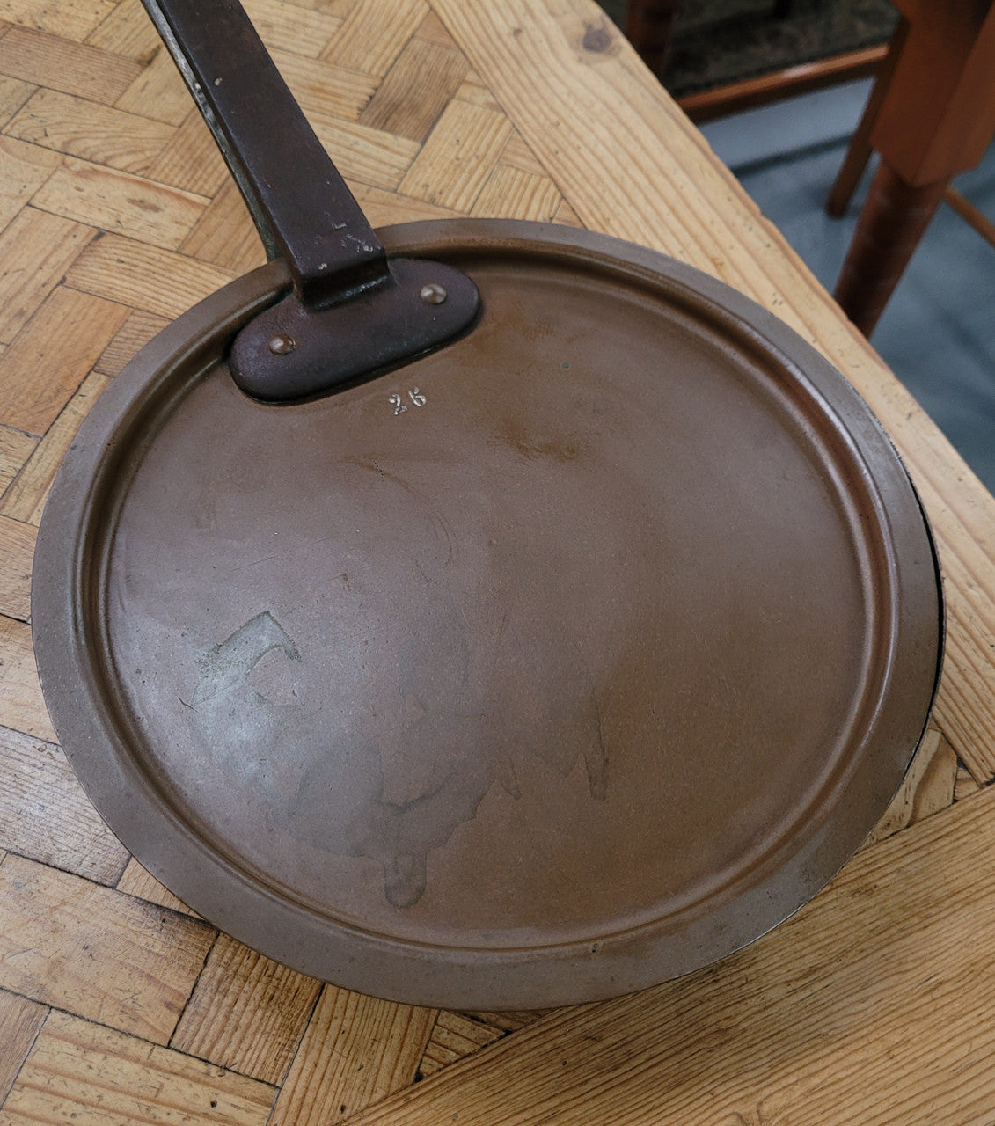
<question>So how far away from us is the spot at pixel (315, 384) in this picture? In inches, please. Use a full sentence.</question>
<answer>The spot at pixel (315, 384) has a depth from the camera of 19.2 in.</answer>
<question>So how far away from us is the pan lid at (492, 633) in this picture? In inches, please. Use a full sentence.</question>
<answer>The pan lid at (492, 633) has a depth from the camera of 18.1 in.</answer>
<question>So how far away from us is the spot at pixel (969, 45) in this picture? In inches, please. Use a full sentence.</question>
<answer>The spot at pixel (969, 45) has a depth from the camera of 24.1 in.</answer>
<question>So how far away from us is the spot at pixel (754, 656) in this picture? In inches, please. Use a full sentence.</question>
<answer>The spot at pixel (754, 656) has a depth from the camera of 18.0 in.</answer>
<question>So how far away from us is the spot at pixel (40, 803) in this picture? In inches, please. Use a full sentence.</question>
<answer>The spot at pixel (40, 803) has a depth from the camera of 18.5 in.</answer>
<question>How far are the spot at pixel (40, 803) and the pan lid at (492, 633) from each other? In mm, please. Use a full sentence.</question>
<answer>The real-world distance between the spot at pixel (40, 803) and the pan lid at (492, 633) is approximately 152 mm.</answer>
